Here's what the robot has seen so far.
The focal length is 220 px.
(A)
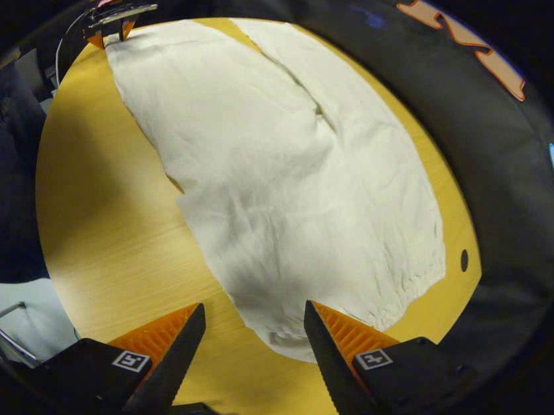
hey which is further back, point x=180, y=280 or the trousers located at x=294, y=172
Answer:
the trousers located at x=294, y=172
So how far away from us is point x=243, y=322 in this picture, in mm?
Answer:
189 millimetres
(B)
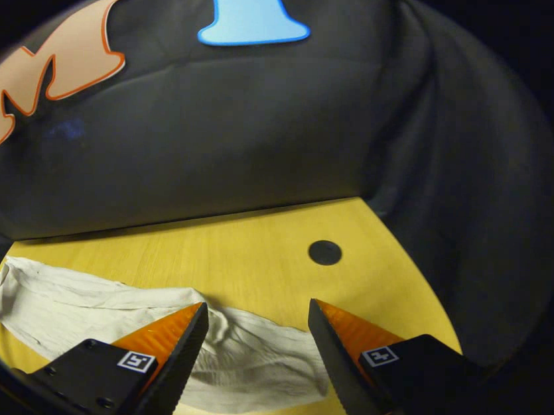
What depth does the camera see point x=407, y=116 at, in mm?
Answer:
315 millimetres
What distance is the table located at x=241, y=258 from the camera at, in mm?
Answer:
314 millimetres
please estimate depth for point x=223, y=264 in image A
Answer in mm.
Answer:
194 millimetres
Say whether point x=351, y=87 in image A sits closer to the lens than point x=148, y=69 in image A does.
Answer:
no
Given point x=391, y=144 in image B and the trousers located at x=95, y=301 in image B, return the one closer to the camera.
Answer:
the trousers located at x=95, y=301 in image B
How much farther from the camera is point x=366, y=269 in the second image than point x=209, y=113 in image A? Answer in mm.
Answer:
66 millimetres
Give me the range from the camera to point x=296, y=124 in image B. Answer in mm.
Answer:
292 millimetres
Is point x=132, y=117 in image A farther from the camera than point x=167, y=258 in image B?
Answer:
no
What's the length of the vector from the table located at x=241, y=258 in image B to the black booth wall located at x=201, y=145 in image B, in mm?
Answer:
200 millimetres
